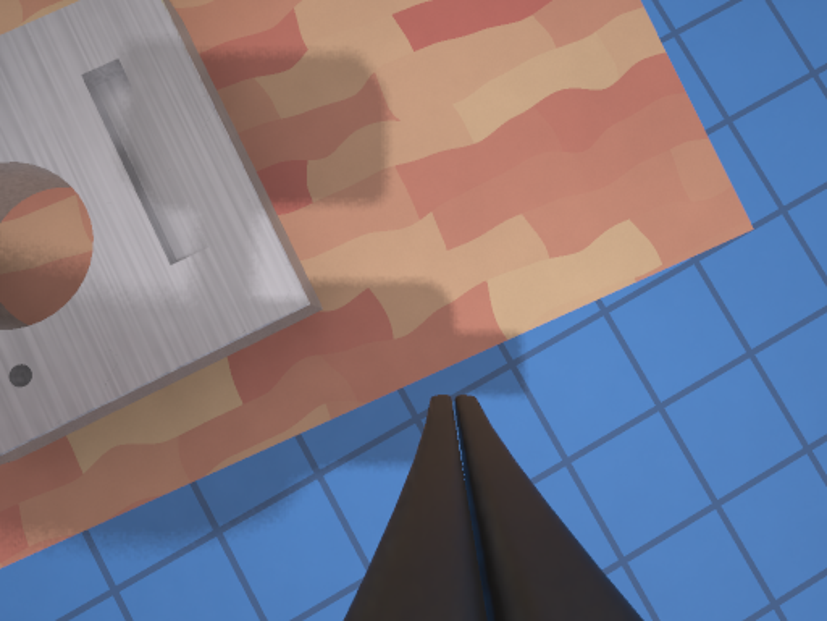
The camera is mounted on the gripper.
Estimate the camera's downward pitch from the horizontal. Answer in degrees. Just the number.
86
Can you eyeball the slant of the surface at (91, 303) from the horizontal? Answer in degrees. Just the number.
0
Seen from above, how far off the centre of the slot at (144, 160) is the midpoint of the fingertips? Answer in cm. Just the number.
11
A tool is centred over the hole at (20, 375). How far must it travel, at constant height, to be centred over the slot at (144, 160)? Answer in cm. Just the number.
7
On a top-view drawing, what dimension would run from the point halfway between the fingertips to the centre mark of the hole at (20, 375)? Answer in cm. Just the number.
12
